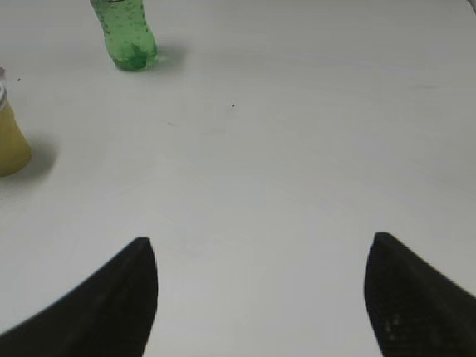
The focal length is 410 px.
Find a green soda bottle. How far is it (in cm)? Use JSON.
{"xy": [130, 41], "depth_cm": 48.1}
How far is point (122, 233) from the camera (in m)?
0.370
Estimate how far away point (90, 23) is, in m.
0.571
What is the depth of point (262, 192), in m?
0.397
